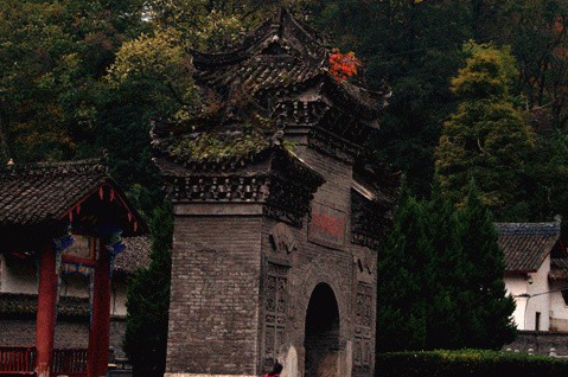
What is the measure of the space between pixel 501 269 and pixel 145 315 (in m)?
14.8

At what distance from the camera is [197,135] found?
30.2 metres

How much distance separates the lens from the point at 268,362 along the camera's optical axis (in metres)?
29.0

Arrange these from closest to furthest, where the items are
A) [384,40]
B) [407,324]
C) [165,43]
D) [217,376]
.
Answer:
[217,376], [407,324], [165,43], [384,40]

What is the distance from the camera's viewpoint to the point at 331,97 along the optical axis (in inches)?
1238

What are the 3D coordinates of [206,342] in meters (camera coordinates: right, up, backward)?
(-1.70, -3.39, -29.02)

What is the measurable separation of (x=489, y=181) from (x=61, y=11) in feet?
86.2

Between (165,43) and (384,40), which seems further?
(384,40)

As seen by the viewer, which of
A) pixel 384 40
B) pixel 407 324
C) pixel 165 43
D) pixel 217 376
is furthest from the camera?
pixel 384 40

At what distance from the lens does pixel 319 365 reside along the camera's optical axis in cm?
3294

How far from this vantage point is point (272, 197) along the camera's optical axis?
28.9 m

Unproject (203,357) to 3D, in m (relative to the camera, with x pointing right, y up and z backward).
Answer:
(-1.77, -3.72, -28.99)

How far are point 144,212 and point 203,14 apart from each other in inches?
649

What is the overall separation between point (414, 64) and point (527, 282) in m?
21.4

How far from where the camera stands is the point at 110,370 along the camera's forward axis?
27.0 m

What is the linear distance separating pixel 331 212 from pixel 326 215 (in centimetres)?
33

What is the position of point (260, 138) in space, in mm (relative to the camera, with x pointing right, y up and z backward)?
(-531, 1129, -29159)

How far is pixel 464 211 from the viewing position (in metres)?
45.8

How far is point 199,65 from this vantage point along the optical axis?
33.4m

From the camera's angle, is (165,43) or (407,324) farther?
(165,43)

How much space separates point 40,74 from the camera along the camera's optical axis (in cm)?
7321

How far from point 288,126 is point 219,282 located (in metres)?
4.43

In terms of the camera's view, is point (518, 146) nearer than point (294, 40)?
No
